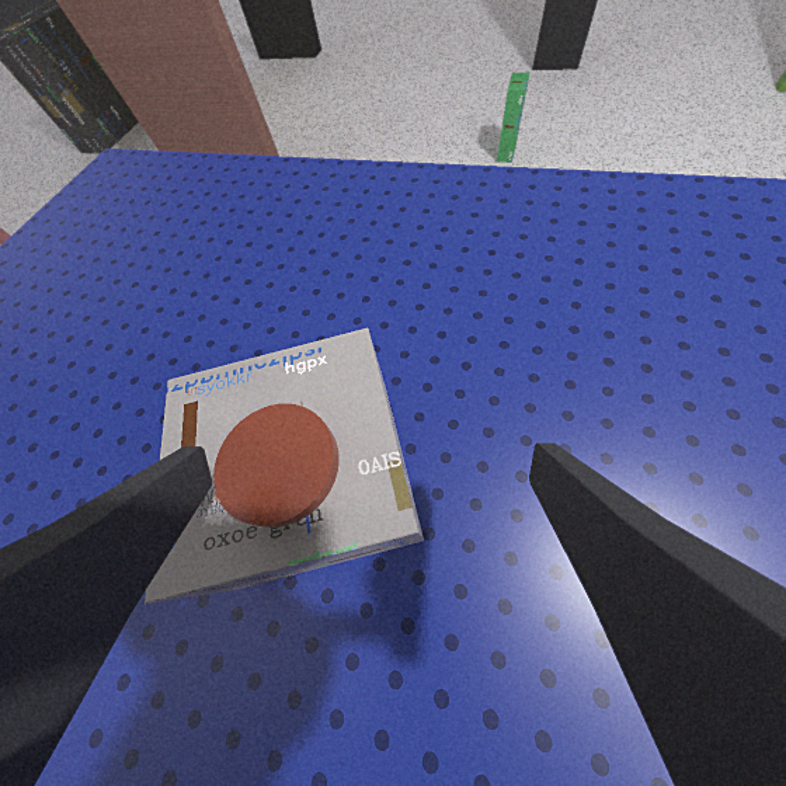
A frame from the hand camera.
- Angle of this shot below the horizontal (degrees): 63
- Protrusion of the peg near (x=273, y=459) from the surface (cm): 0.8
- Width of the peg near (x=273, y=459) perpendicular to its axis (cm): 4.8
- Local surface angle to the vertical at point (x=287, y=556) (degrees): 89
